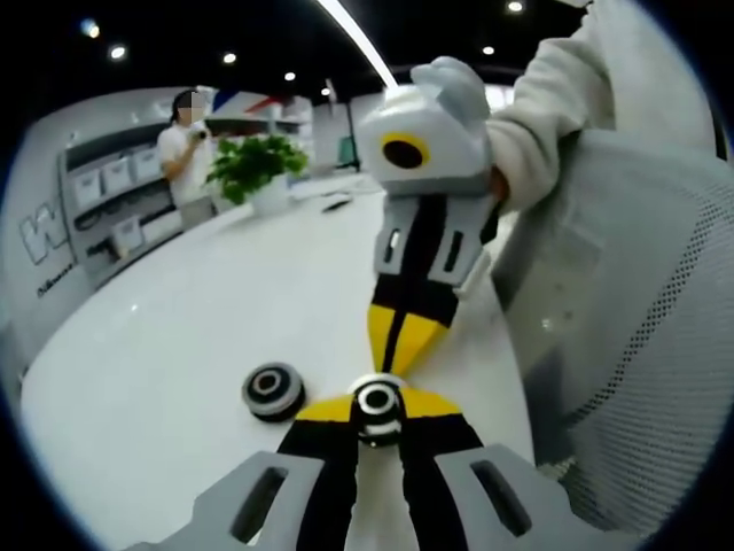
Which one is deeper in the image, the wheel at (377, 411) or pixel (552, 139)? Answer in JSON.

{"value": "pixel (552, 139)"}

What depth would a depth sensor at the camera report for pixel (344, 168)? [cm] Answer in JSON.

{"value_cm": 193.6}

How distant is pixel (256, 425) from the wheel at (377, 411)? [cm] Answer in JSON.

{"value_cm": 8.4}

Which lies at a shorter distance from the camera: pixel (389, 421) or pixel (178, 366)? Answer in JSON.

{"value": "pixel (389, 421)"}

